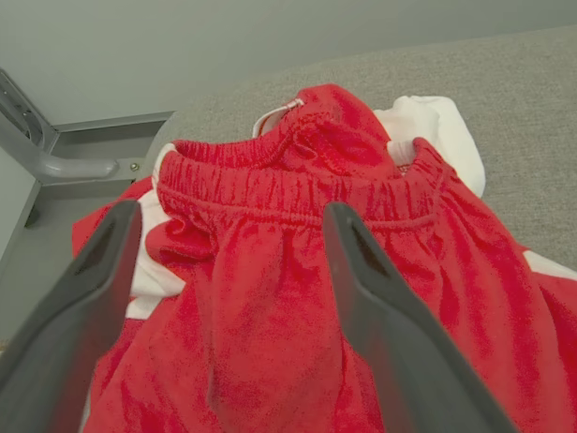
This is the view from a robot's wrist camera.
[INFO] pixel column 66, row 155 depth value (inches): 32.3
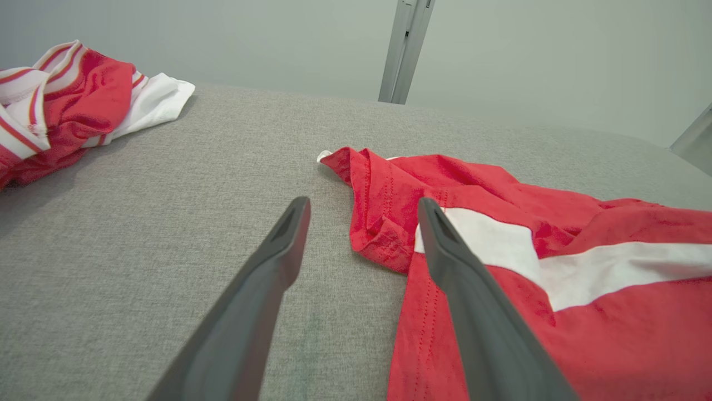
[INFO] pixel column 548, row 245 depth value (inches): 7.2
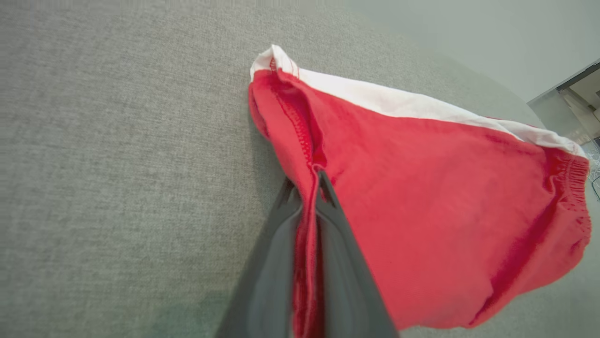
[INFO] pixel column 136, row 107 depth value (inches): 4.7
